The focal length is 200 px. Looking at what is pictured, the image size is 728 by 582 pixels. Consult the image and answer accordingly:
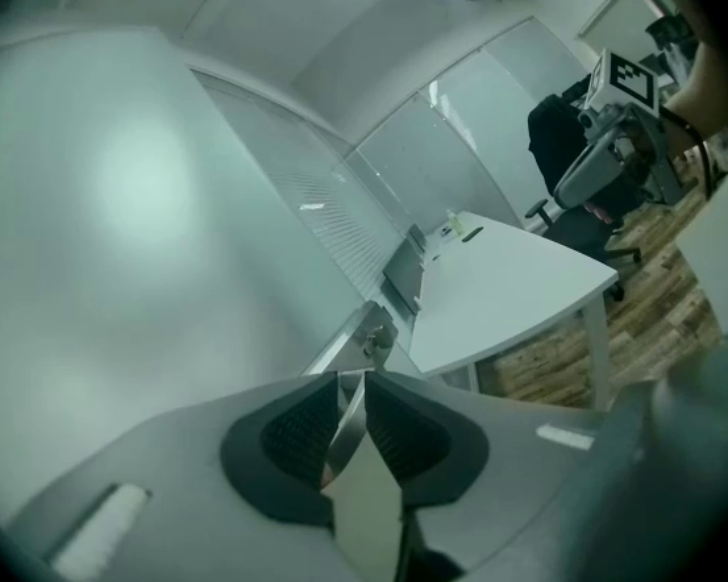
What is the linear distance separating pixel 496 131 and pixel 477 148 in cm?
34.4

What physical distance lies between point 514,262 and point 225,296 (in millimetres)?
845

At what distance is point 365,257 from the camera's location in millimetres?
803

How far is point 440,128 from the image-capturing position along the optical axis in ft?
6.207

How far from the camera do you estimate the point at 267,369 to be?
0.978 ft

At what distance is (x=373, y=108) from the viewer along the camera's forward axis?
194.6cm

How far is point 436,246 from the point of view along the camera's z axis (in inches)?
64.05

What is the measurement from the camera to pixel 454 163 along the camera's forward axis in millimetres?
2031

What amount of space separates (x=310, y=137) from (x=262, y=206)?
1.067 meters

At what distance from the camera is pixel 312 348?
38.8 cm

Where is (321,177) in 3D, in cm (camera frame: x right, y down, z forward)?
(-20.9, -57.3, 88.7)

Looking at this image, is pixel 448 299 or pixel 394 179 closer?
pixel 448 299

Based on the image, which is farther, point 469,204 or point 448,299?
point 469,204

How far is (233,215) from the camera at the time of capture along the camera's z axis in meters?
0.375

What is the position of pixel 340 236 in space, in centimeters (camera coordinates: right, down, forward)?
(-8.9, -20.7, 72.5)

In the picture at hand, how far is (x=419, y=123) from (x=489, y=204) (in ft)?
4.394

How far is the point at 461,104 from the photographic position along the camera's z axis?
1.682 m

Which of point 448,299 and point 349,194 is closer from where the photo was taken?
point 448,299

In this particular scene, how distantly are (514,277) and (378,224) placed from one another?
0.823 metres

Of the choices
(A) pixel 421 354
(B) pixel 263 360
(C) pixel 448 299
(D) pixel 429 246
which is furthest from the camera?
(D) pixel 429 246

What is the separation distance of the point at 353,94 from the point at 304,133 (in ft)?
5.633

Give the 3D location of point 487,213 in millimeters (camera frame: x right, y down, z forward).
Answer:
(1561, -938, 2158)

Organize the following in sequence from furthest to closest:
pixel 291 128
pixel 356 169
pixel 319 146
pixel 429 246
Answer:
pixel 429 246 → pixel 356 169 → pixel 319 146 → pixel 291 128
